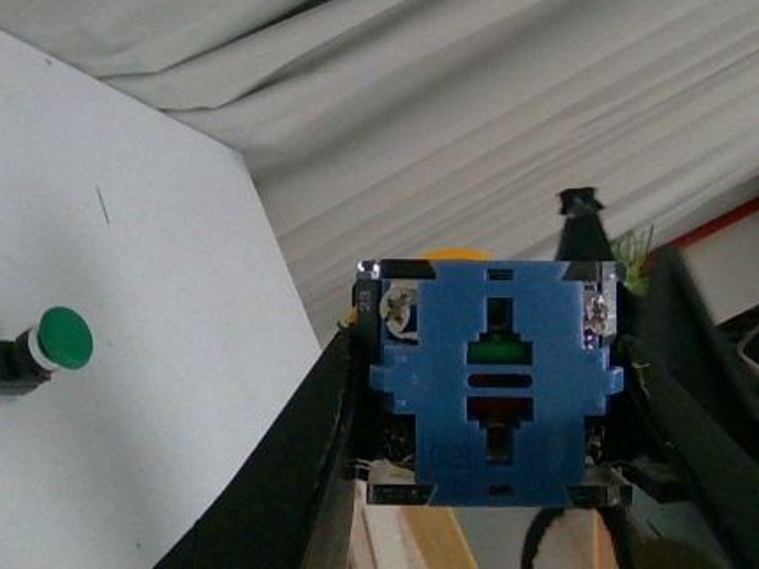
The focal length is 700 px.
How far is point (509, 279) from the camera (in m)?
0.088
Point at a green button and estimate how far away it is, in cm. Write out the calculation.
Location: (66, 340)
Edges: (43, 315), (88, 360)
Size in the image = √((88 − 43)² + (360 − 315)²) = 64 px
Physical size ≈ 3.7 cm
Depth = focal length × physical size ÷ size in the image = 700 × 3.7 ÷ 64 = 40.5 cm
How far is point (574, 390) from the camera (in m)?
0.085
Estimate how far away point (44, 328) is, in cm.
38.6
